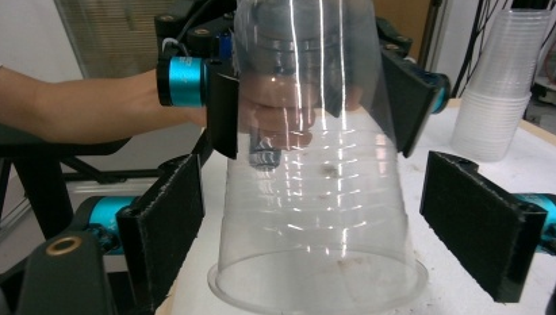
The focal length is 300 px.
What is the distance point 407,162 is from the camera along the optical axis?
0.393 metres

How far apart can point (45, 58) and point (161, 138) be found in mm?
1145

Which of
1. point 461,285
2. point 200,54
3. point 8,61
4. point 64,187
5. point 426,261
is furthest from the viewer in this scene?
point 8,61

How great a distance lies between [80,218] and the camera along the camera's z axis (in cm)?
7.4

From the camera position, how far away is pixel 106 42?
7.059 ft

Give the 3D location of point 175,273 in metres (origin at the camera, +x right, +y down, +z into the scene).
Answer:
(-0.028, 0.032, 0.080)

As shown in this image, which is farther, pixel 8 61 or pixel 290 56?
pixel 8 61

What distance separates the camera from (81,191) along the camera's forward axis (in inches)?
56.53

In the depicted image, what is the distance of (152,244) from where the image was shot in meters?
0.068

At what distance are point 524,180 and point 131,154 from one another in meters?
1.777

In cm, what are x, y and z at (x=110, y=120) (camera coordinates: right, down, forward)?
(-19.2, -4.2, 33.8)

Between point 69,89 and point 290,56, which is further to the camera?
point 69,89

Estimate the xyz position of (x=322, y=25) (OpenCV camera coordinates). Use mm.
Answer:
(12, -36, 78)

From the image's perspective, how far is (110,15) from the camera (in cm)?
207.0

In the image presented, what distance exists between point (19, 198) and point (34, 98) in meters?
1.392

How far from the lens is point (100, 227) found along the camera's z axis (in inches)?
2.86

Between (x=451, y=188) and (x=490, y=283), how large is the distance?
2.6 centimetres

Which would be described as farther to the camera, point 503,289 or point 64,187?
point 64,187

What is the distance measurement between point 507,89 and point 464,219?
35.8 centimetres

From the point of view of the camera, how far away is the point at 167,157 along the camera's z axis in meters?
1.672

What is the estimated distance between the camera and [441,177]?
9.0 centimetres

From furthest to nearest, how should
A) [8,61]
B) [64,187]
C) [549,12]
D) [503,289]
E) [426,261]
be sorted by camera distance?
[8,61] → [64,187] → [549,12] → [426,261] → [503,289]

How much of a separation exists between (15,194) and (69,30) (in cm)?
129.8
